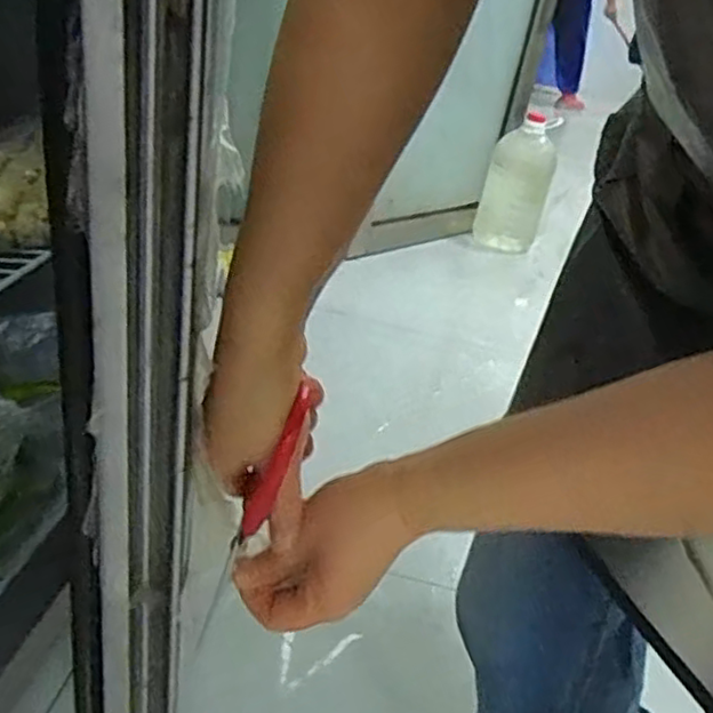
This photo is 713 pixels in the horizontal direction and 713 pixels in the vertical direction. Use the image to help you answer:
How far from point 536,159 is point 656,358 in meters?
2.03

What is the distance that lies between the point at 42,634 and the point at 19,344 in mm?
301

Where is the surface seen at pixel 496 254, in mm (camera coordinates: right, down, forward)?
(430, -314, 2280)

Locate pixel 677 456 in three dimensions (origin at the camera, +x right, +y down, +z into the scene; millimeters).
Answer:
(128, 40, 296)

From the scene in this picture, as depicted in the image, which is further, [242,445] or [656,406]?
[242,445]

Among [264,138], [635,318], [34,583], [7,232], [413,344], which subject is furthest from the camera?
[413,344]

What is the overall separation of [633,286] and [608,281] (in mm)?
19

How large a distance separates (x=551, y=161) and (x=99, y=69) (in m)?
2.29

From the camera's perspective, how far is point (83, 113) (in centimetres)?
25.6

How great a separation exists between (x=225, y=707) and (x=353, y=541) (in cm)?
63.1

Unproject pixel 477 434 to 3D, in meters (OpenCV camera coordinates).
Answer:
(0.061, 0.039, 0.373)

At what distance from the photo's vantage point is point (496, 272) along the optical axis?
84.14 inches

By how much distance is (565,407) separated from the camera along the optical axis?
0.35m

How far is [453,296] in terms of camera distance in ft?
6.61

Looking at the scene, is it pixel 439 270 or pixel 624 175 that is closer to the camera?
pixel 624 175

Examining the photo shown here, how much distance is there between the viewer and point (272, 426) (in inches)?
14.11

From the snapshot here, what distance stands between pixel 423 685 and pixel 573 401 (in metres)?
0.70

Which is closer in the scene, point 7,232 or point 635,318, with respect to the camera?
point 635,318

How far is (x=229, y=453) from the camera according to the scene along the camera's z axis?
360 millimetres

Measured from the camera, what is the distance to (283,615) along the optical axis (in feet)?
1.29

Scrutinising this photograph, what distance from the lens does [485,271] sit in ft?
7.09

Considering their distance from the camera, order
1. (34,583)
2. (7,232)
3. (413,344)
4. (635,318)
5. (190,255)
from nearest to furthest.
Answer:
(190,255)
(635,318)
(7,232)
(34,583)
(413,344)

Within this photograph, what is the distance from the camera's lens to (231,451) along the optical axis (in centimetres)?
36.0
